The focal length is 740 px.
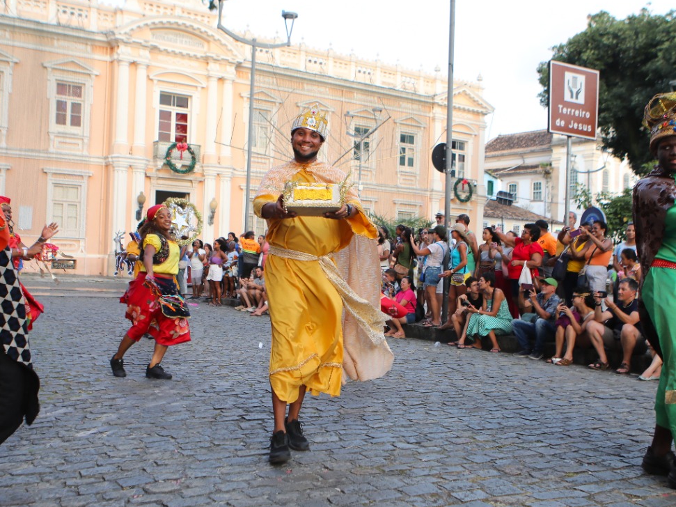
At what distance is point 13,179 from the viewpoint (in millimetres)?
26480

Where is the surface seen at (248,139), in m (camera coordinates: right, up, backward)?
(-2.96, 3.79, -24.45)

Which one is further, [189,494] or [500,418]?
[500,418]

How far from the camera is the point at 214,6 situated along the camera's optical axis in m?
26.9

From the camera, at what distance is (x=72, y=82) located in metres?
27.3

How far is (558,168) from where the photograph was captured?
162ft

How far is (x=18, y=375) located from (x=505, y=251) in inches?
355

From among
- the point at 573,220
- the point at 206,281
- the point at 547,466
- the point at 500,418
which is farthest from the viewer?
the point at 206,281

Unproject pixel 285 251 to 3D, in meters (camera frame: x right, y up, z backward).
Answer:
(-0.34, 0.01, -4.74)

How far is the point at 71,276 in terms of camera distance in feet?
83.3

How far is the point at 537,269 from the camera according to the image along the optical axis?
10.8 metres

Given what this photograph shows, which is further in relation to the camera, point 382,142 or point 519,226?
point 519,226

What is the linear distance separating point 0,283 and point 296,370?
1.75 m

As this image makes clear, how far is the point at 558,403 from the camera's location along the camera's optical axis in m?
6.50

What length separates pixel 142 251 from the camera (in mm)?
7453

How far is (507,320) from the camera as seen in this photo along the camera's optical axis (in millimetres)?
10700

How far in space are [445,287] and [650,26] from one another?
64.2 feet

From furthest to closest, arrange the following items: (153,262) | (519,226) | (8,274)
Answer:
(519,226), (153,262), (8,274)

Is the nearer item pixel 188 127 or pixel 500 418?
pixel 500 418

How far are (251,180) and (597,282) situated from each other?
22.3 meters

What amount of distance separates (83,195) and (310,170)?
80.5 ft

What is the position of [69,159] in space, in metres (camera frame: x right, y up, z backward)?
(-9.98, 3.48, -27.25)

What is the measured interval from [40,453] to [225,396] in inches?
82.3
